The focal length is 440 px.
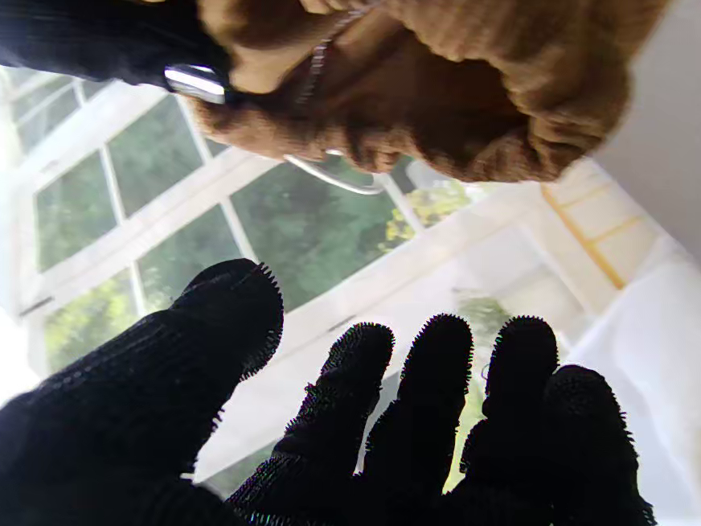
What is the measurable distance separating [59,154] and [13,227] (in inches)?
5.71

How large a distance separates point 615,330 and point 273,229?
1.356 feet

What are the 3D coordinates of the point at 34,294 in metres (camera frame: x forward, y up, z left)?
(0.650, -0.048, 0.470)

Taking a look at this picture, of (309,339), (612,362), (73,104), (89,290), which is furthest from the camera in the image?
(73,104)

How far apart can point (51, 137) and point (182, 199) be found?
14.12 inches

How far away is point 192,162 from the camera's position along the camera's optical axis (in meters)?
0.650

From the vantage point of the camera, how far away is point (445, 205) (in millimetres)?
539

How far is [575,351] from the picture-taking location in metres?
0.442

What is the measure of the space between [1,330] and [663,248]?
87.3cm

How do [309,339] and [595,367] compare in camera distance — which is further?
[309,339]

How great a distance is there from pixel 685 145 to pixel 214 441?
1.896 ft

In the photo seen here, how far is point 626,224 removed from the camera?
47.0 cm

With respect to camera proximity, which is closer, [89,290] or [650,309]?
[650,309]

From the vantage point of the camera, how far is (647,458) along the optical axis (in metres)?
0.398

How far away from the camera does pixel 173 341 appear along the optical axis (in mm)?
73

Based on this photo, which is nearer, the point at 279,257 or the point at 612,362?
the point at 612,362

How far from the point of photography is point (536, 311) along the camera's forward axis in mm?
469

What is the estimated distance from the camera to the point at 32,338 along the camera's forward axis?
62.2cm

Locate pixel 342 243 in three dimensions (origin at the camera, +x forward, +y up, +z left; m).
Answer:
(0.564, 0.025, 0.011)

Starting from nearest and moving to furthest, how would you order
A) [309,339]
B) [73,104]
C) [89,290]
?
[309,339] < [89,290] < [73,104]

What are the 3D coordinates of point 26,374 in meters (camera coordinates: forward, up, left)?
(0.604, -0.155, 0.452)

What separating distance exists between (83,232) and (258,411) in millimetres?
390

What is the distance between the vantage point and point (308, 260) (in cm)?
56.8
